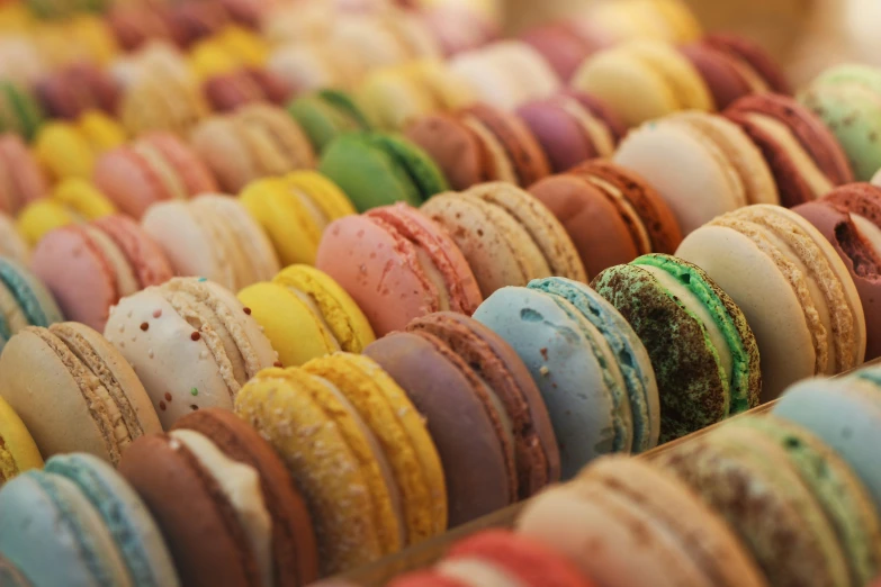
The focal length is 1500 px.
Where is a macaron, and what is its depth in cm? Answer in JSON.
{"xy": [350, 454], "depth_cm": 30.1}
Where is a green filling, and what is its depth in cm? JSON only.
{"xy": [720, 321], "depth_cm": 34.0}
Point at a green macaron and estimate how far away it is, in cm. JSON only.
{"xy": [688, 340], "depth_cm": 33.4}
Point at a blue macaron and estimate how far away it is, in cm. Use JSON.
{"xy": [573, 367], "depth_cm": 32.2}
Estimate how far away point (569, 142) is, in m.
0.47
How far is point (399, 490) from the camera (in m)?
0.31
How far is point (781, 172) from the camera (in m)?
0.43
